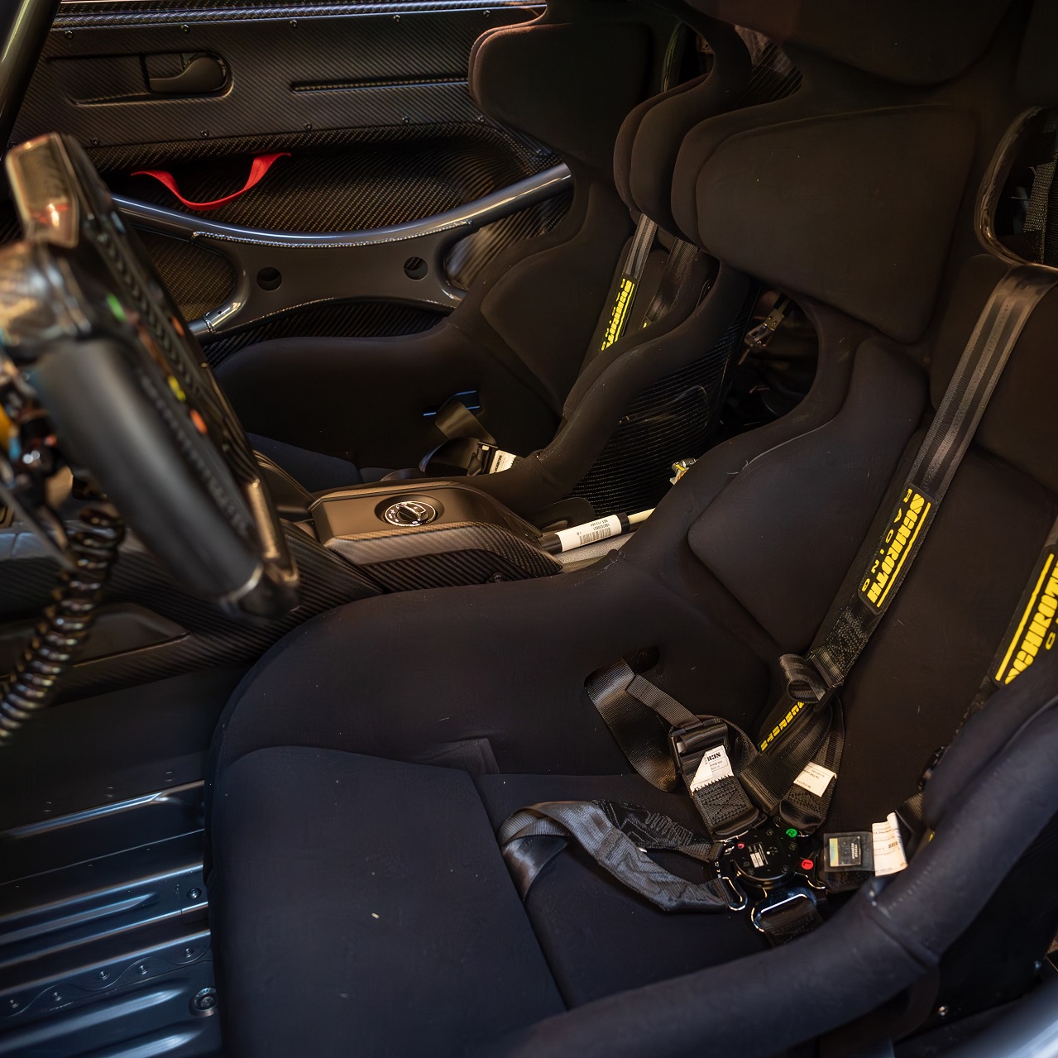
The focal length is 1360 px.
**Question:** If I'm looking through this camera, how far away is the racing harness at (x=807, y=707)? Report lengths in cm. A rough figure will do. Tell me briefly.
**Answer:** The camera is 109 cm from the racing harness at (x=807, y=707).

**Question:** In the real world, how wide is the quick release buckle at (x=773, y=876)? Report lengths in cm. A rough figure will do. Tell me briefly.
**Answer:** Best guess: 8 cm.

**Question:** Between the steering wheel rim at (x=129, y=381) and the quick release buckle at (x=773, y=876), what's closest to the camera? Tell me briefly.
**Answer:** The steering wheel rim is in front.

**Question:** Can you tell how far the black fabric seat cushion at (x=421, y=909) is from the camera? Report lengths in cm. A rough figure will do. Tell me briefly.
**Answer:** It's about 93 cm away.

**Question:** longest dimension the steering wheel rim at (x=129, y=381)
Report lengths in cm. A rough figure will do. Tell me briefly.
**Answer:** Roughly 25 cm at its longest.

